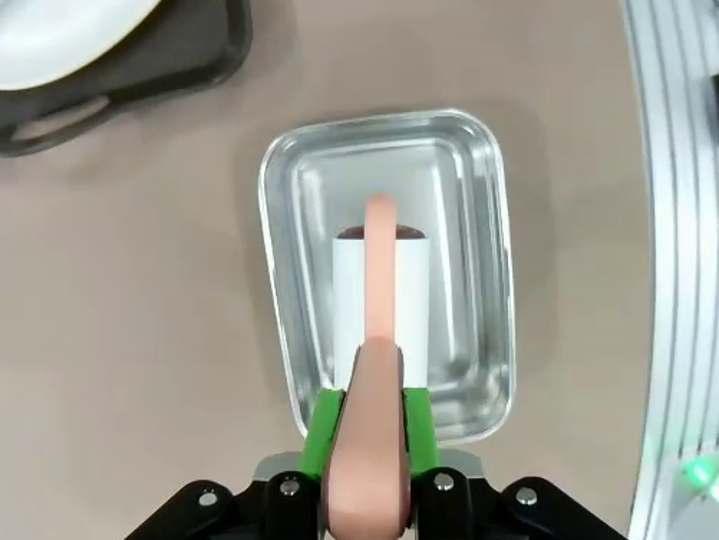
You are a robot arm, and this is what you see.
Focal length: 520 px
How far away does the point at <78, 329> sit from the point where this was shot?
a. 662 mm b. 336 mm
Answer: b.
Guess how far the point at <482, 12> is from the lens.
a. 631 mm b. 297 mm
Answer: b.
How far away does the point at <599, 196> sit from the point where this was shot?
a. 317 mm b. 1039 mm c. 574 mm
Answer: a.
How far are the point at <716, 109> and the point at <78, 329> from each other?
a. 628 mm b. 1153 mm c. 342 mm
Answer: a.
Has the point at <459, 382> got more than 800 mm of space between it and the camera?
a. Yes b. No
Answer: b.
